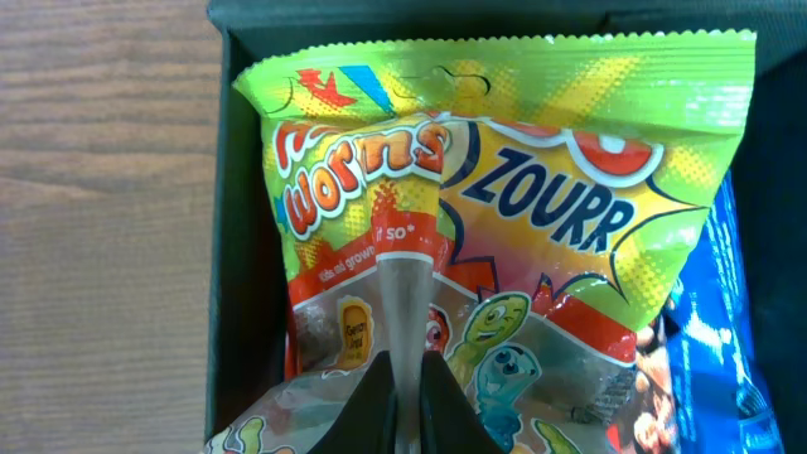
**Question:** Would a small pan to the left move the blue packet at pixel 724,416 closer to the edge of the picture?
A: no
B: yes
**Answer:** B: yes

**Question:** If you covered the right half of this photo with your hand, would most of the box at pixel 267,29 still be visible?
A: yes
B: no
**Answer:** A: yes

